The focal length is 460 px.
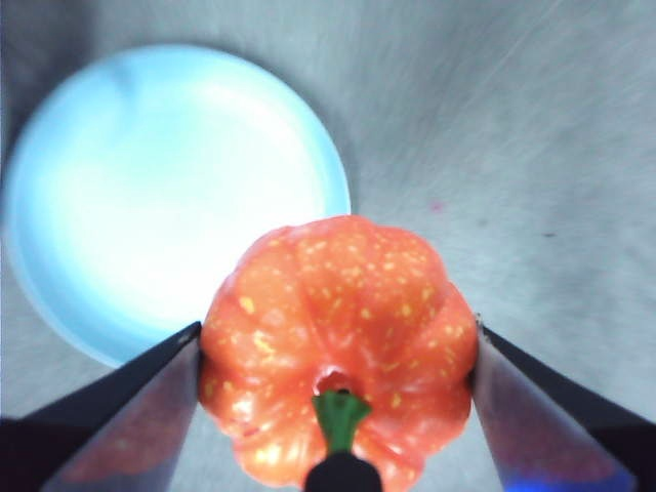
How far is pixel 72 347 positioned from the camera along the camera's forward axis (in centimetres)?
30.0

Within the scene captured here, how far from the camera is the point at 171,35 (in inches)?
11.71

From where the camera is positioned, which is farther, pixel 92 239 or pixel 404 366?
pixel 92 239

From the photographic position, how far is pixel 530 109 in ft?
1.099

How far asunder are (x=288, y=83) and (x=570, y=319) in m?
0.272

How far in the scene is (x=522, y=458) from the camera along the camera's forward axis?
0.320 ft

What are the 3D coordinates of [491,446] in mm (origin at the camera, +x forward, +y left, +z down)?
(111, -37, 48)

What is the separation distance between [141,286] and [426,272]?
0.793 feet

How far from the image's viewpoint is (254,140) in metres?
0.305

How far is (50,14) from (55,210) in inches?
4.79

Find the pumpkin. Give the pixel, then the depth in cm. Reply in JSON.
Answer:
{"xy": [339, 349], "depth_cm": 10.4}

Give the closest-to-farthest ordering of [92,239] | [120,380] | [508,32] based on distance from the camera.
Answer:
[120,380], [92,239], [508,32]

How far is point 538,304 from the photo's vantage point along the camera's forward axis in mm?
350

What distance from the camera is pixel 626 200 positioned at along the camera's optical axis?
0.354 m

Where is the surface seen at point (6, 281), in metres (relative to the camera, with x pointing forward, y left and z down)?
(0.291, 0.207, 0.023)

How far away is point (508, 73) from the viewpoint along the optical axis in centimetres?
33.1

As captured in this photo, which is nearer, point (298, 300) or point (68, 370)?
point (298, 300)

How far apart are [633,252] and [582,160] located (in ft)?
0.279

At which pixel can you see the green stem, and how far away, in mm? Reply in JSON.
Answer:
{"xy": [341, 415], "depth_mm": 92}
